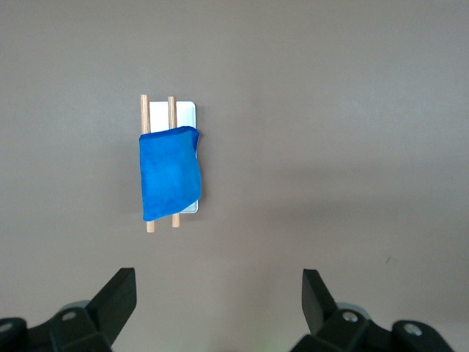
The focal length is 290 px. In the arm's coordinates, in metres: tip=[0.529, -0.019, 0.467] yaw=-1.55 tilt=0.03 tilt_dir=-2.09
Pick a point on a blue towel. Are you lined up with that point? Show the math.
Blue towel: at (170, 171)
Going straight down, the gripper lands at: (227, 185)
Error right in the image: about -0.100 m
Error up in the image: about 0.042 m
Image right, in the arm's axes = (cos(yaw), sin(yaw)) = (cos(-1.55), sin(-1.55)) = (0.021, -1.000)
Image up, in the arm's axes = (-sin(yaw), cos(yaw)) = (1.000, 0.021)
Move = error right * image right + error up * image up = -0.100 * (0.021, -1.000) + 0.042 * (1.000, 0.021) = (0.040, 0.101) m
New position = tip + move = (0.529, -0.019) + (0.040, 0.101) = (0.569, 0.082) m
Length of the move = sqrt(0.040^2 + 0.101^2) = 0.109 m
Lined up (within 0.02 m)? 0.109 >= 0.02, so no
